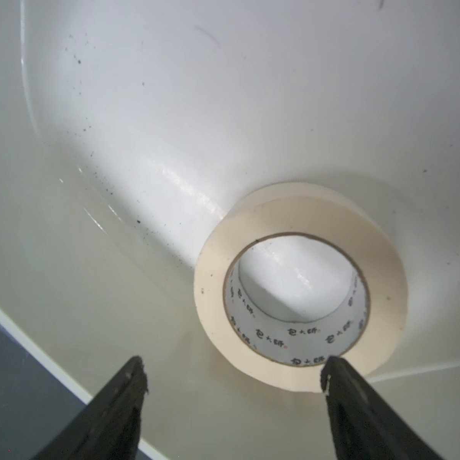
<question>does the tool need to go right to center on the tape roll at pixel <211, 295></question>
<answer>nope</answer>
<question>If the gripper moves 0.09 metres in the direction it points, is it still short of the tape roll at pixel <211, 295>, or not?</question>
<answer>nope</answer>
